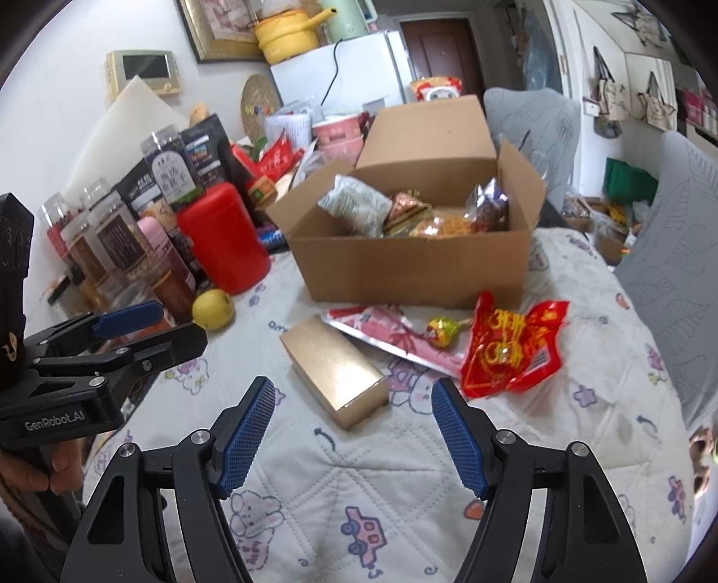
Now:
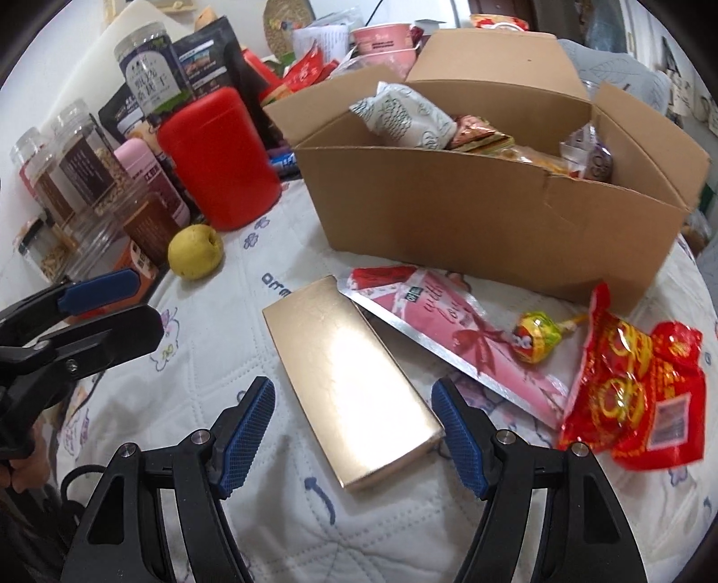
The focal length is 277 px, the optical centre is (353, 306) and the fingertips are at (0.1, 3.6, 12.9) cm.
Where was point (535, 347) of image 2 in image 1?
[438, 335]
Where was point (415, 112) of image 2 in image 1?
[361, 201]
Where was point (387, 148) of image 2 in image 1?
[345, 239]
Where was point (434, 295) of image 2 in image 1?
[378, 317]
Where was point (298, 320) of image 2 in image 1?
[302, 339]
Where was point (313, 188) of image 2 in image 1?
[300, 263]
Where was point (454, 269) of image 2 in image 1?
[392, 303]
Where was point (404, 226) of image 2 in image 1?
[357, 281]
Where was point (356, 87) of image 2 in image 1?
[321, 184]
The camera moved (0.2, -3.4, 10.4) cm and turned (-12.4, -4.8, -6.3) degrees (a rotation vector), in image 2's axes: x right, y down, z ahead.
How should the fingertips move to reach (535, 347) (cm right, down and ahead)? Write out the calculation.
Same point in image 1: (438, 335)
Lens distortion: too large to triangulate
Depth ≈ 11.0 cm
Right of the camera ≈ 8.6 cm
Down from the camera ≈ 2.0 cm
From the fingertips = (right, down, depth) - fingertips = (8.6, 2.0, 11.0) - (0.1, 3.6, 12.9) = (8.5, -1.6, -1.9) cm
Would closing now pinch that exact spot? no
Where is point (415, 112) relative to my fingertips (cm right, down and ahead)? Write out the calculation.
Same point in image 1: (361, 201)
Lens distortion: too large to triangulate
Depth ≈ 18.4 cm
Right of the camera ≈ 5.2 cm
Down from the camera ≈ -16.0 cm
From the fingertips = (right, down, depth) - fingertips = (5.2, -16.0, 18.4) - (0.1, 3.6, 12.9) = (5.1, -19.6, 5.5) cm
Would closing now pinch that exact spot? no
